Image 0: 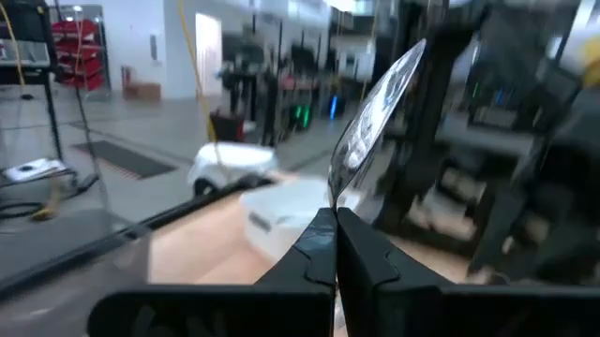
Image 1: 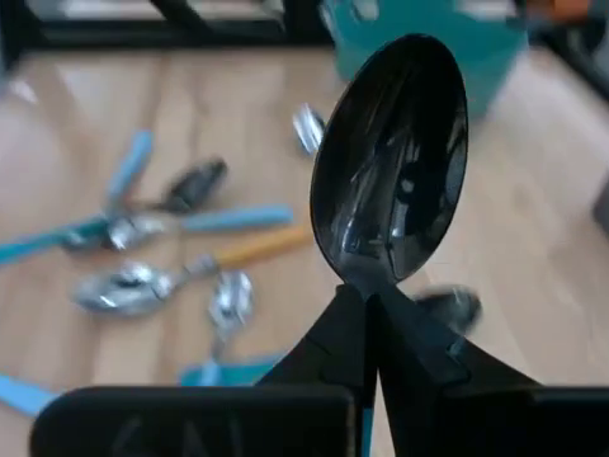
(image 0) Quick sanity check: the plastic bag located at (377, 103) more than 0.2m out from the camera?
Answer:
no
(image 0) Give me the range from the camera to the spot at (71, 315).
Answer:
0.35m
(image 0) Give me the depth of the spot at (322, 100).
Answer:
5.08m
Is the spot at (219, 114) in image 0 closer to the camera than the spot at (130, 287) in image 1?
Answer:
no
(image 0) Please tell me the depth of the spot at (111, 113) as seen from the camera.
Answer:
5.12m
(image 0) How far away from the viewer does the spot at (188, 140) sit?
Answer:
4.12m
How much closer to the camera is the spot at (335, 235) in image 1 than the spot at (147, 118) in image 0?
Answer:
4.93m
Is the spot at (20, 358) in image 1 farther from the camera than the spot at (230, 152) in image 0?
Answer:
no
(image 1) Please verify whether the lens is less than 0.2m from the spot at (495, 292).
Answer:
no
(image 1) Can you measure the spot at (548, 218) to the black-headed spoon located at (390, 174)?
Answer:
0.32m
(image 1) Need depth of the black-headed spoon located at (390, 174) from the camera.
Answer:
0.11m
